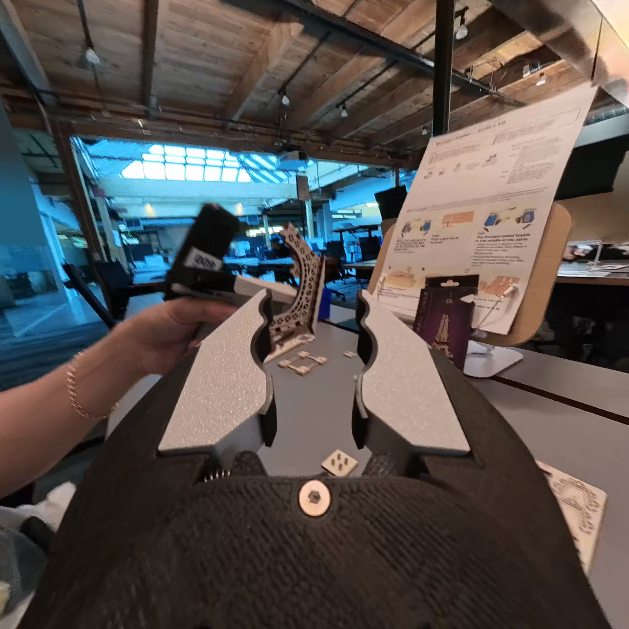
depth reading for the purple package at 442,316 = 44.6 centimetres
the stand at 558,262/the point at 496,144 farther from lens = The point at 496,144
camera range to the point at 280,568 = 4.1 centimetres
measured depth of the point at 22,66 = 297.7 centimetres
